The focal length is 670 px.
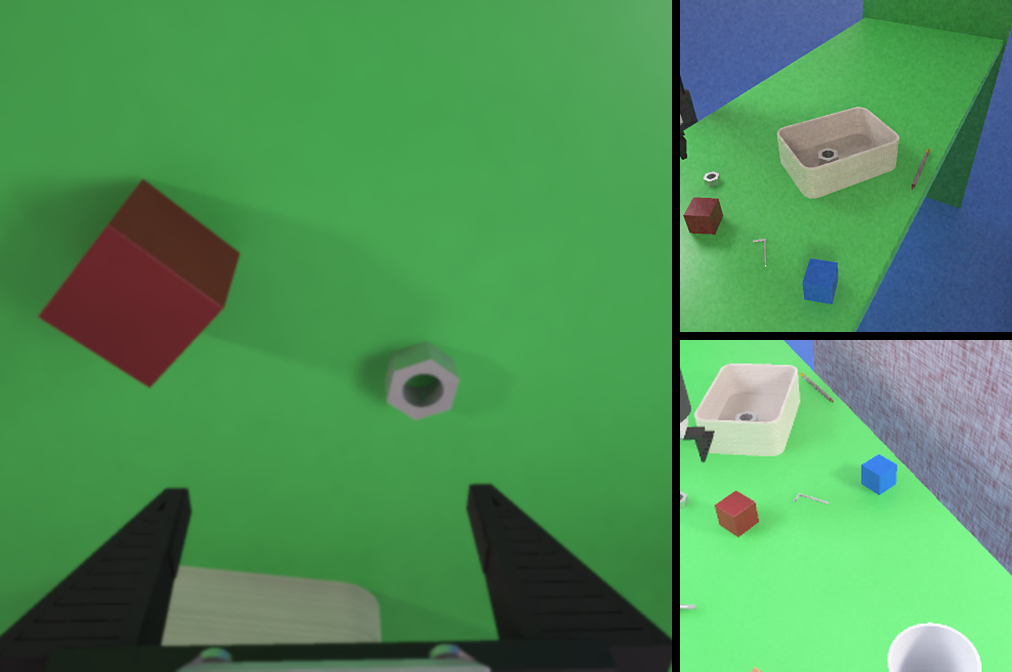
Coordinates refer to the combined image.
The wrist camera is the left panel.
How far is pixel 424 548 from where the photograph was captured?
32.7cm

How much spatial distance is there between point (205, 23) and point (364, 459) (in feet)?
0.60

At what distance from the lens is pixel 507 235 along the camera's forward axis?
0.788 ft

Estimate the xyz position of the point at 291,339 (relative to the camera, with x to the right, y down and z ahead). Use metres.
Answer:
(-0.017, 0.001, 0.264)

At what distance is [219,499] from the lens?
310 millimetres

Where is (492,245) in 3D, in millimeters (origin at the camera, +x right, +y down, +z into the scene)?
(57, -33, 242)

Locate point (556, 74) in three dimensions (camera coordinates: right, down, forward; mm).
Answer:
(70, -83, 211)

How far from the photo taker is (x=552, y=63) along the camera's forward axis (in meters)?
0.21

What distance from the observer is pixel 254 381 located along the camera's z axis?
0.27m

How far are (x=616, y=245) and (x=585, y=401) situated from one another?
0.07m

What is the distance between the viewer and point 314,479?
303mm

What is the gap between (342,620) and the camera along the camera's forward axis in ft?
1.05

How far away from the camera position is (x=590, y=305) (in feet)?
0.84

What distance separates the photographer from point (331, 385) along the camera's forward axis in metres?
0.28
